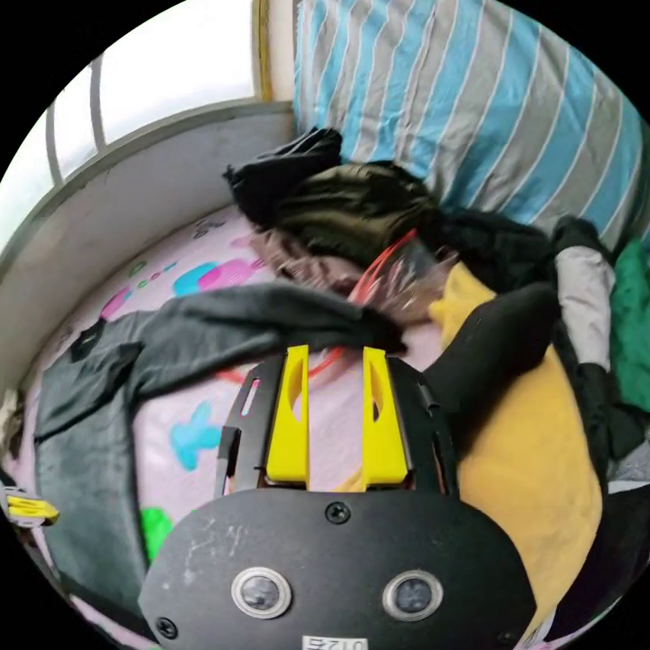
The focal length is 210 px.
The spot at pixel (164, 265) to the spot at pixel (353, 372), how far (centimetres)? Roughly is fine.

Roughly 62 centimetres

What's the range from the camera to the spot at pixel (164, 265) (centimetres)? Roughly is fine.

Roughly 53 centimetres

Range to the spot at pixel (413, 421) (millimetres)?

Roughly 70 millimetres

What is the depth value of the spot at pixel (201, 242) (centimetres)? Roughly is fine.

Roughly 60 centimetres

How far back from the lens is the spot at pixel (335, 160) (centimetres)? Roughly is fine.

Roughly 43 centimetres

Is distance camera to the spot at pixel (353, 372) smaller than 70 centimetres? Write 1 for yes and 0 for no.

1

